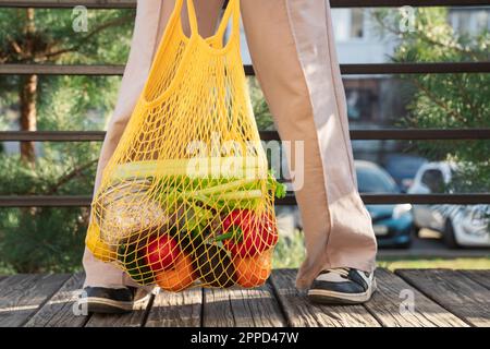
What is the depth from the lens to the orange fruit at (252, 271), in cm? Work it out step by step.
Edges: (234, 265), (271, 265)
Real size across the line of sight ≈ 7.9 cm
Size in the image = 271 - 234 = 37 px
Focal length ≈ 1390 px
Depth = focal length * real size / size in the image = 1390 * 7.9 / 37 = 296.8 cm
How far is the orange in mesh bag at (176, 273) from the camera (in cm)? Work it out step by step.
Edges: (159, 286), (190, 259)
Real size across the line of sight ≈ 8.7 cm
Size in the image = sqrt((190 - 159)^2 + (286 - 259)^2) = 41 px
Depth = focal length * real size / size in the image = 1390 * 8.7 / 41 = 295.0 cm
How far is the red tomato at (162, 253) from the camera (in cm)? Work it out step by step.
Edges: (162, 234), (162, 271)
Real size across the line of sight ≈ 7.6 cm
Size in the image = 271 - 234 = 37 px
Depth = focal length * real size / size in the image = 1390 * 7.6 / 37 = 285.5 cm
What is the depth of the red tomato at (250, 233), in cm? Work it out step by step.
Edges: (222, 233), (277, 233)
Real size across the line of sight ≈ 11.5 cm
Size in the image = 277 - 222 = 55 px
Depth = focal length * real size / size in the image = 1390 * 11.5 / 55 = 290.6 cm
